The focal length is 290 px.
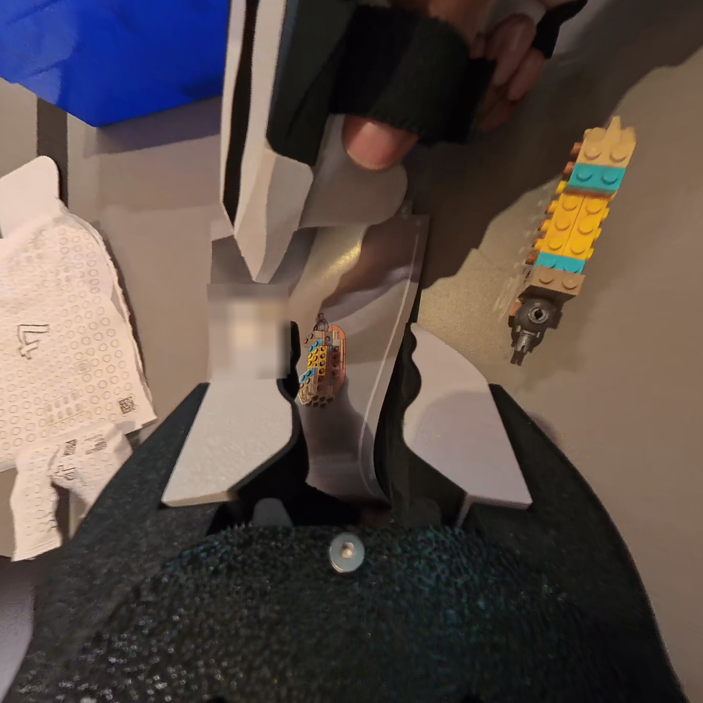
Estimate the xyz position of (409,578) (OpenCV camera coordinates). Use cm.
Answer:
(0.9, 3.5, 4.6)

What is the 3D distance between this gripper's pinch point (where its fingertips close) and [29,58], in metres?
0.280

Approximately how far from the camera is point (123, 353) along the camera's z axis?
0.226 meters

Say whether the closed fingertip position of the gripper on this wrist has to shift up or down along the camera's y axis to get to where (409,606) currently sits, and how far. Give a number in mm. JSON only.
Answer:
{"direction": "down", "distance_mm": 49}

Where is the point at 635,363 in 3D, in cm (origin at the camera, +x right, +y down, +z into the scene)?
(12.7, 0.5, 13.2)

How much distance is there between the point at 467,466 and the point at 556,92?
19.1cm

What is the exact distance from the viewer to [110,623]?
4.1 centimetres

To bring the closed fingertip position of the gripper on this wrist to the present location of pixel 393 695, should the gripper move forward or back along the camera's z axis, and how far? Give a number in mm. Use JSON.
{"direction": "back", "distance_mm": 107}

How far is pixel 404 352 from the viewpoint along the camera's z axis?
0.416ft

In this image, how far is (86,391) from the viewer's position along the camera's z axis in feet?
0.729

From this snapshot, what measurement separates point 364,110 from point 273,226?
0.043 meters

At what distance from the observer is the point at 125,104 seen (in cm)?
23.0

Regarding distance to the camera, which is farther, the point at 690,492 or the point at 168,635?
the point at 690,492

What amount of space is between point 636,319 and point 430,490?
5.38 inches

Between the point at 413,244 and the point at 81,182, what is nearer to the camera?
the point at 413,244

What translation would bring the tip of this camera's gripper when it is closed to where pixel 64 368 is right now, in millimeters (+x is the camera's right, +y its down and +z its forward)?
(-218, 24, 82)

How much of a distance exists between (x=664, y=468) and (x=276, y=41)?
0.204m

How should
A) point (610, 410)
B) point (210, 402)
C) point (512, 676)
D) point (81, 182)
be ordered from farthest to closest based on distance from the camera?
point (81, 182), point (610, 410), point (210, 402), point (512, 676)

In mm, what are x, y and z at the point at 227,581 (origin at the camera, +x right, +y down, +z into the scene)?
(-19, 35, 45)

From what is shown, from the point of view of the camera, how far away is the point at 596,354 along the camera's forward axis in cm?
13.7

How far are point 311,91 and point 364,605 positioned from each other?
0.354 ft

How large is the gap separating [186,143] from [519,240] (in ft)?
0.817

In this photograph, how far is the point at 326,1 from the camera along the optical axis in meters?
0.060

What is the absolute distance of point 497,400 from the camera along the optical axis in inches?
3.33

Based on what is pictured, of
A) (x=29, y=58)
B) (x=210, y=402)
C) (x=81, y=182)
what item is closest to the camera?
(x=210, y=402)

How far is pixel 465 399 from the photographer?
0.085m

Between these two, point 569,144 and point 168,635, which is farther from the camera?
point 569,144
